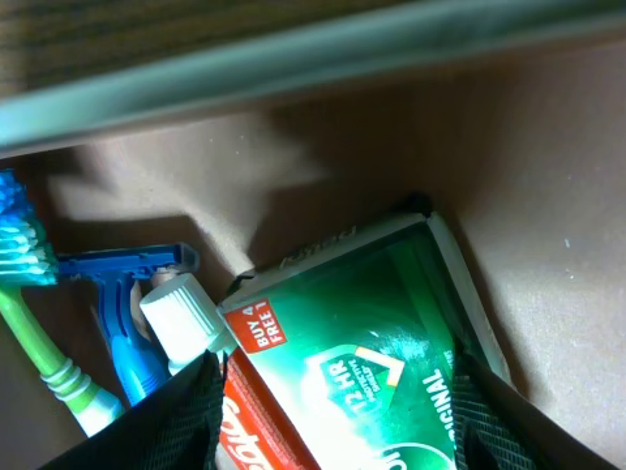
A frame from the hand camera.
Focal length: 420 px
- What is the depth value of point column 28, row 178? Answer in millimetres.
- 124 mm
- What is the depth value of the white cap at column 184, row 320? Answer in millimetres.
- 112 mm
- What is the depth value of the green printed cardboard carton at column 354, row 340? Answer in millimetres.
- 93 mm
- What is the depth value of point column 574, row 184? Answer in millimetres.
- 97 mm
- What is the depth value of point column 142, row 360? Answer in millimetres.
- 122 mm
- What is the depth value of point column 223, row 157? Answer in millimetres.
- 112 mm
